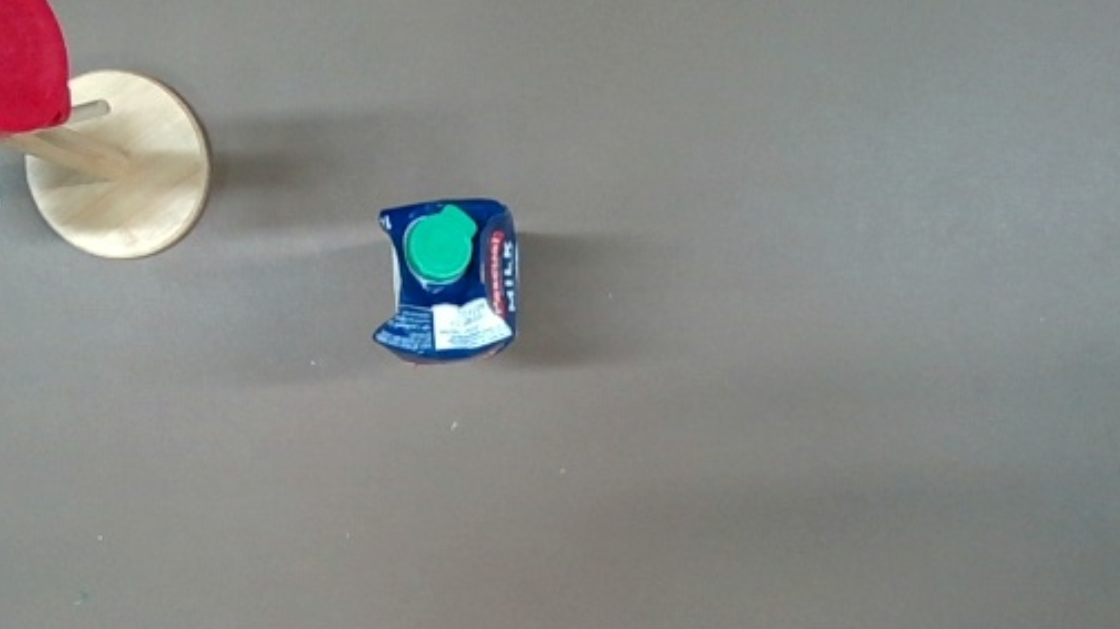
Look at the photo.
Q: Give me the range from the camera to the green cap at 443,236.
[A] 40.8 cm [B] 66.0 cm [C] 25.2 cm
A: A
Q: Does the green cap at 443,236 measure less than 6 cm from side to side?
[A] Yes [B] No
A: A
